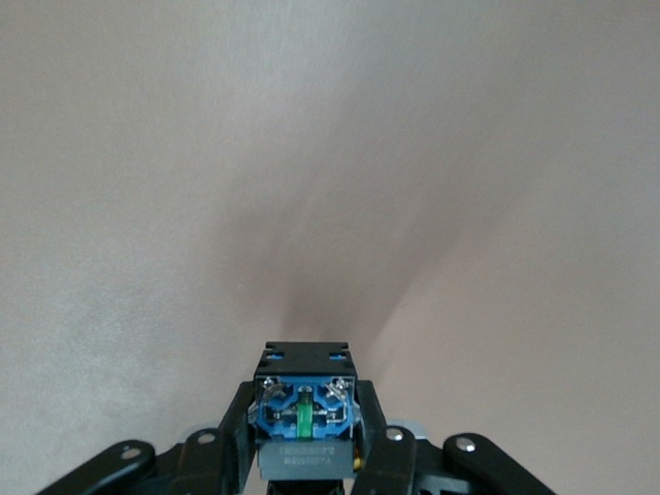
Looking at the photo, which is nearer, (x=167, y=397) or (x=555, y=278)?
(x=167, y=397)

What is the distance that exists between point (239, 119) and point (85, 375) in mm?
136

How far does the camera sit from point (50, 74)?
0.158 metres

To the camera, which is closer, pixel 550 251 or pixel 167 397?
pixel 167 397

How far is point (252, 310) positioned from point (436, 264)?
95mm

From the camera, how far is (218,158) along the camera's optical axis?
176 mm

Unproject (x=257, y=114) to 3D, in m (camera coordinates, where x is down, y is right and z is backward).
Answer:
(-0.060, -0.033, -0.176)

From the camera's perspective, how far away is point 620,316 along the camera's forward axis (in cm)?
23.3

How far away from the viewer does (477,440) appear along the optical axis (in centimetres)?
11.1

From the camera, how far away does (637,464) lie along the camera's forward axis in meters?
0.256

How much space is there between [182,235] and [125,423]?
9.4 centimetres

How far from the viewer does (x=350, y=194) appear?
19.0cm

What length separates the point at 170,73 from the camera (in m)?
0.166

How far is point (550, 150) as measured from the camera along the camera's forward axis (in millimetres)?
206

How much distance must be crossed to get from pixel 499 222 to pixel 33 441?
0.247m

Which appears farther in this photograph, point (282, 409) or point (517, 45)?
point (517, 45)

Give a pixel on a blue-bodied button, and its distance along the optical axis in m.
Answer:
[305,410], 0.129 m

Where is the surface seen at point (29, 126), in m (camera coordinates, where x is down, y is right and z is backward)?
(-0.051, -0.122, -0.160)
